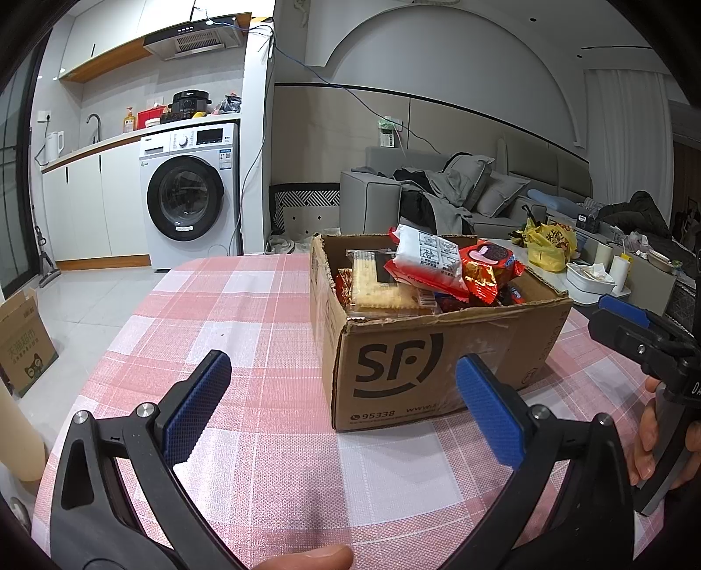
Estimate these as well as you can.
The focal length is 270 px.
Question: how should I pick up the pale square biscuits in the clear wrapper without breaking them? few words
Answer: Grip lightly by the edges

Question: Along the viewing direction, how far away is the pink checked tablecloth @ (246, 316)? A rough figure will do. Answer in a sentence.
Answer: I'd say 15 inches.

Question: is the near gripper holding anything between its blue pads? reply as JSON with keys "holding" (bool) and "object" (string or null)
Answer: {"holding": false, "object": null}

Question: Out of the spot @ (421, 364) and the spot @ (379, 285), which is closer in? Tell me briefly.
Answer: Going with the spot @ (421, 364).

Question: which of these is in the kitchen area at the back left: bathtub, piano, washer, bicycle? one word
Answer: Washer

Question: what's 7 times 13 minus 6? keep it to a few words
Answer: It's 85

